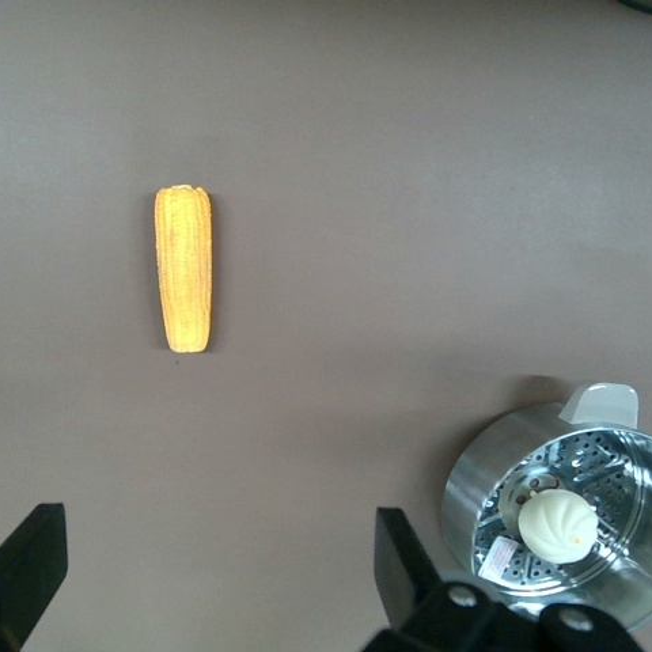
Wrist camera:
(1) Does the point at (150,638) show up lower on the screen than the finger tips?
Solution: yes
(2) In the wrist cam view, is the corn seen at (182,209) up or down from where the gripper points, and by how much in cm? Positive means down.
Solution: -12.8
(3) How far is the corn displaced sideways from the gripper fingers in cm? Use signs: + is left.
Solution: 5.4
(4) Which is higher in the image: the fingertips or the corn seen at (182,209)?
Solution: the corn seen at (182,209)
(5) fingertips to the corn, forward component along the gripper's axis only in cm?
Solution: 31.5
